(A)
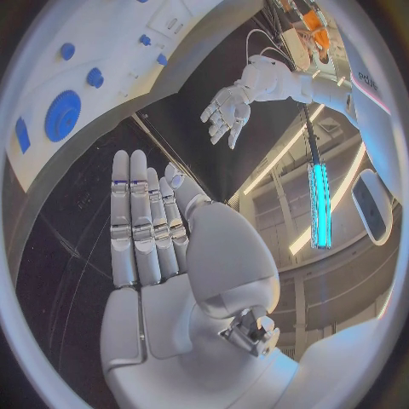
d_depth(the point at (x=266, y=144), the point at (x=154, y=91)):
90.8 cm
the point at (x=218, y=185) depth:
138.1 cm
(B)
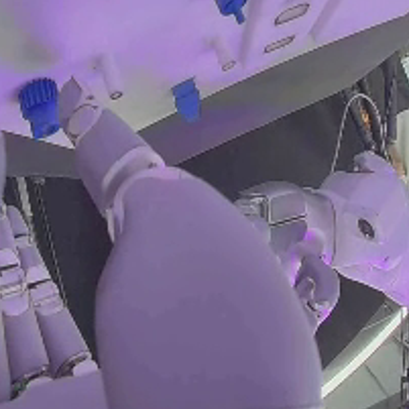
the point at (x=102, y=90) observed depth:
16.0 cm
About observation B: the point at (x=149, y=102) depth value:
22.3 cm
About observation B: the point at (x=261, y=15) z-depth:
14.9 cm
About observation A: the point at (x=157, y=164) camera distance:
87.0 cm
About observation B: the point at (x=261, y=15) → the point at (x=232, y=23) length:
2.0 cm
